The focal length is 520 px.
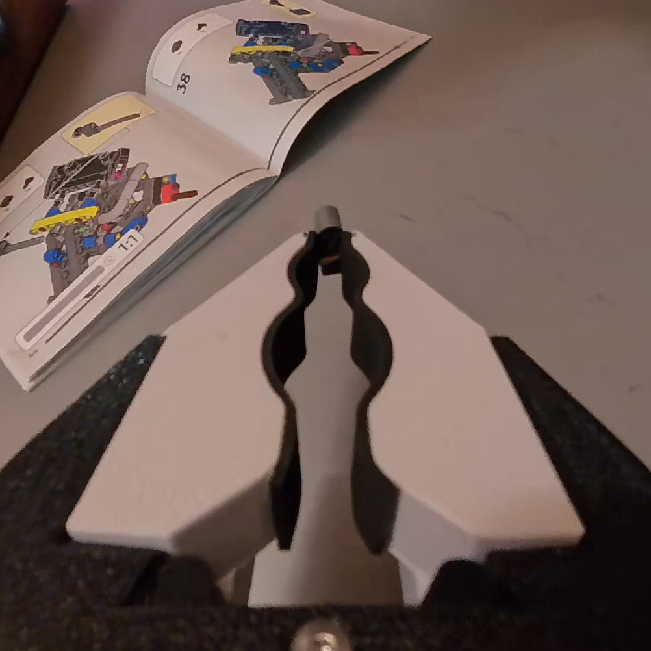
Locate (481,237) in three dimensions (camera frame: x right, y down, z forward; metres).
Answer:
(0.063, -0.037, 0.210)

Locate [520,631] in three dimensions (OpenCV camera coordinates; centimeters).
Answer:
(1.9, 3.0, 5.4)

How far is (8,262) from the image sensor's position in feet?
0.74

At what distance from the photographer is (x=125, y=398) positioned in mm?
84

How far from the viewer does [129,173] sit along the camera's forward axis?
0.23 meters

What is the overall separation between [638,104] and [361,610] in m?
0.27

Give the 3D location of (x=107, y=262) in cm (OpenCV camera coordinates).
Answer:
(-9.0, -2.7, 21.5)

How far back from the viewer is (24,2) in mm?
292

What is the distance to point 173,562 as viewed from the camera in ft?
0.21

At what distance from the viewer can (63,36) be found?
1.056 feet

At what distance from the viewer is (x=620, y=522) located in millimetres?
67

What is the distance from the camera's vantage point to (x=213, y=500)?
69 mm

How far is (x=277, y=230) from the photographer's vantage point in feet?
0.74
